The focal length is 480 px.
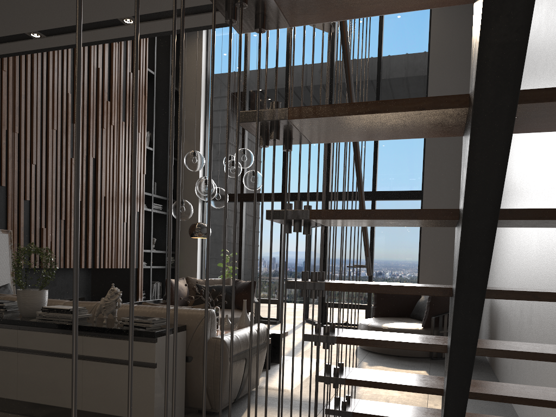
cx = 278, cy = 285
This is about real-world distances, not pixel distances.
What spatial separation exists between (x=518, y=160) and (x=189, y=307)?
3328mm

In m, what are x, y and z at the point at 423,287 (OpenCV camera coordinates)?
(0.47, 0.01, 1.54)

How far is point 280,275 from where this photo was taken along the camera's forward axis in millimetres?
9153

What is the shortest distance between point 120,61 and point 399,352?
6060mm

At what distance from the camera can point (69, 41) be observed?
3274mm

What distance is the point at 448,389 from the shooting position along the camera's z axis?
65.4 inches

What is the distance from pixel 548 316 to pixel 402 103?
2.46 meters

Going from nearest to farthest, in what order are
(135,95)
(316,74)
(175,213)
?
1. (135,95)
2. (175,213)
3. (316,74)

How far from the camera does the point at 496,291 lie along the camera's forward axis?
1.47 meters

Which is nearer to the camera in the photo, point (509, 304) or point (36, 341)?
point (36, 341)

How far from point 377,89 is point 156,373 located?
7198 mm

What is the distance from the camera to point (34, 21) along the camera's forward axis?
3009mm

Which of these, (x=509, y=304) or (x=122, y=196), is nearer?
(x=509, y=304)

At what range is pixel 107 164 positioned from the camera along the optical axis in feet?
23.6

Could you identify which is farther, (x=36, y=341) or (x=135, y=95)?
(x=36, y=341)

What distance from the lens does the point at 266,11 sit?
1087 mm

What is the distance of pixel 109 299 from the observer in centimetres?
335

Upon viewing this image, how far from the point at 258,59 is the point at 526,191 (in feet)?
11.7

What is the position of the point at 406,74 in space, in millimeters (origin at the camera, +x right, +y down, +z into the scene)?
(2276, -3738, 8388)

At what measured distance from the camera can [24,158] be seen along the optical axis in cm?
581

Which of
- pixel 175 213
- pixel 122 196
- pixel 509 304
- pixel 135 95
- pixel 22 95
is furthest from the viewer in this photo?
pixel 122 196

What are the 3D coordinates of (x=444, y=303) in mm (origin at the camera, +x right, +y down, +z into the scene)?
(2155, 224, 6133)

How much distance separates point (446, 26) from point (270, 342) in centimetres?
635
